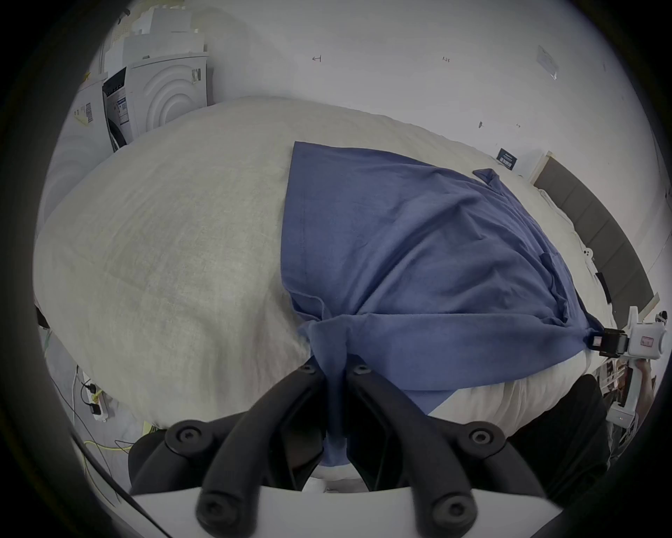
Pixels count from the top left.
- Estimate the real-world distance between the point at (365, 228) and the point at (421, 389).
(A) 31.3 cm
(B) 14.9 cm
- (B)
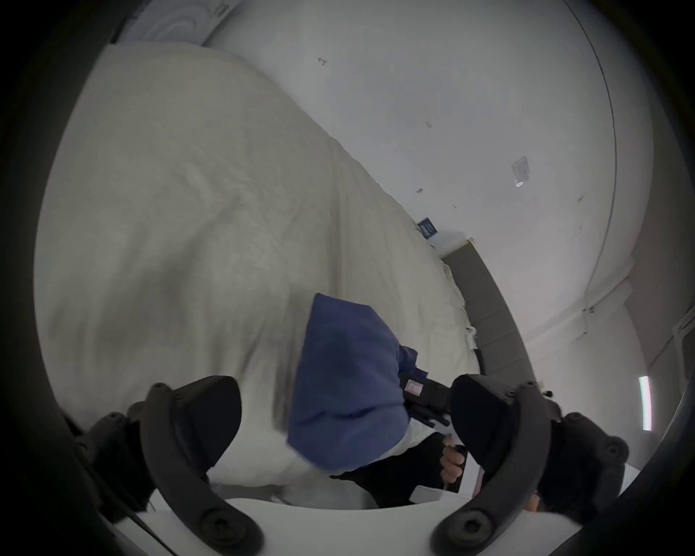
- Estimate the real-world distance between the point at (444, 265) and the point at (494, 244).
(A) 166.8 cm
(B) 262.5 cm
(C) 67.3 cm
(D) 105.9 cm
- (C)
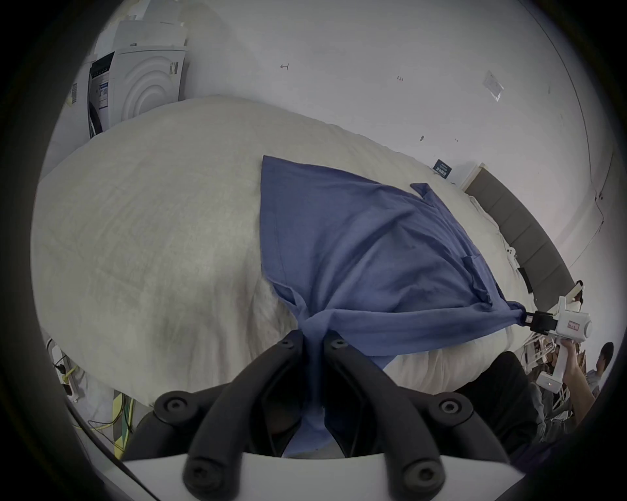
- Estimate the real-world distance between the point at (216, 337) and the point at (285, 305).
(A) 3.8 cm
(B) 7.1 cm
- (B)
